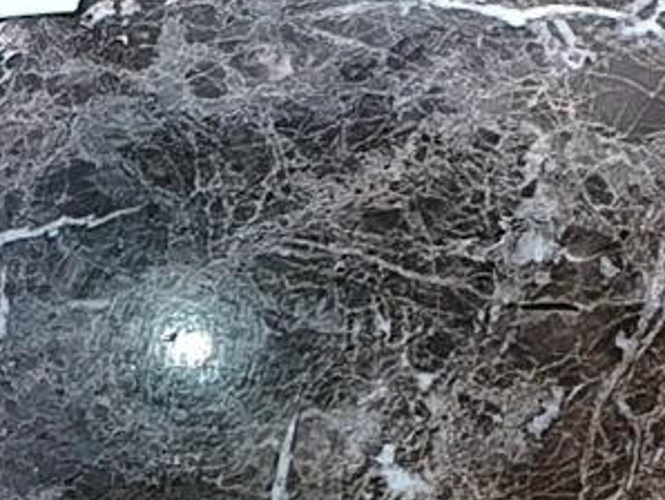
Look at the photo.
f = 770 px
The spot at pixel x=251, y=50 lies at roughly 27.8 centimeters from the camera.
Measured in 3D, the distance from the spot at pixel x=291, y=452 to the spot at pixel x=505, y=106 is 13.0 centimeters.
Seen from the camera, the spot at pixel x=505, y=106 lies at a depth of 24.5 centimeters.
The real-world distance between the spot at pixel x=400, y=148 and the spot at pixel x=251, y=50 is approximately 7.2 centimeters.
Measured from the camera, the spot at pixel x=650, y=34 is 24.0 centimeters away.
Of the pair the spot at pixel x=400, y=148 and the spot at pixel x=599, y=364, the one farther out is the spot at pixel x=400, y=148.
